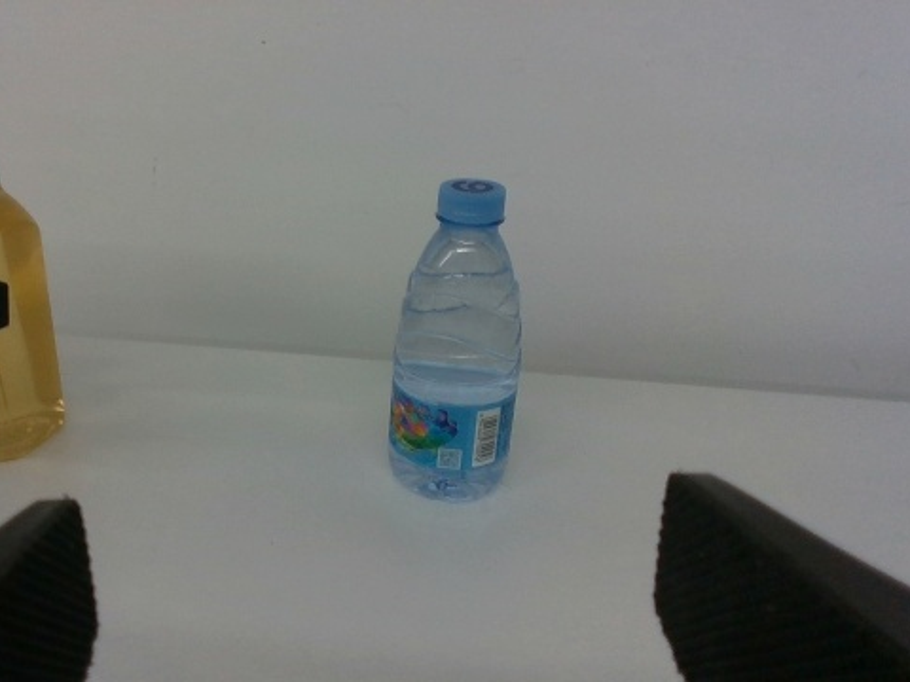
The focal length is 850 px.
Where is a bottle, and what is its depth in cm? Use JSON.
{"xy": [455, 362], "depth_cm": 43.7}
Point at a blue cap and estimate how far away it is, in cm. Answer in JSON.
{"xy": [469, 197], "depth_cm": 42.3}
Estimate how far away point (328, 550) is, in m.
0.427
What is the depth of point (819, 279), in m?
0.622
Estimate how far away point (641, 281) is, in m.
0.637
